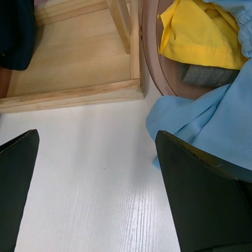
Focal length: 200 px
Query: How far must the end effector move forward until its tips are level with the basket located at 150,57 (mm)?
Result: The basket located at 150,57: 153 mm.
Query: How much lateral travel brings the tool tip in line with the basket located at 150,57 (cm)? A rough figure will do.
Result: I'd say 7 cm to the right.
